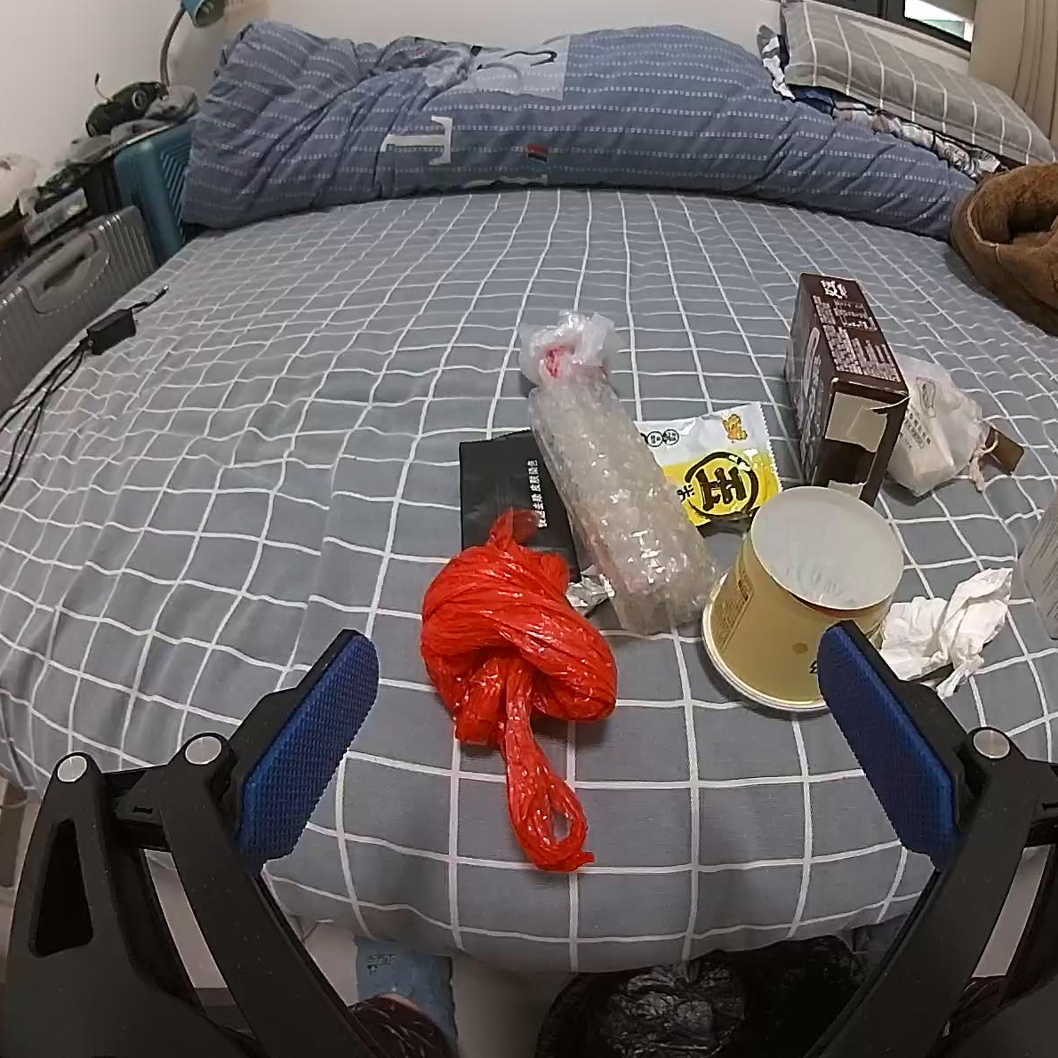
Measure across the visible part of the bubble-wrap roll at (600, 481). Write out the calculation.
Actual span ≈ 4.9 cm
Opposite edges: (562, 498), (655, 458)
Span in pixels = √((655 - 562)² + (498 - 458)²) = 101 px
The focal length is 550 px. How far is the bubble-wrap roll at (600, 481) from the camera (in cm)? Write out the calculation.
Depth = focal length · actual span / span in pixels = 550 · 4.9 / 101 = 26.7 cm
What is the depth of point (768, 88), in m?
0.73
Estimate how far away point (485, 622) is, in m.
0.19
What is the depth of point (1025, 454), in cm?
35.2
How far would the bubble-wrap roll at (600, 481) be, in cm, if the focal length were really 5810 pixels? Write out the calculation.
Depth = focal length · actual span / span in pixels = 5810 · 4.9 / 101 = 281.9 cm
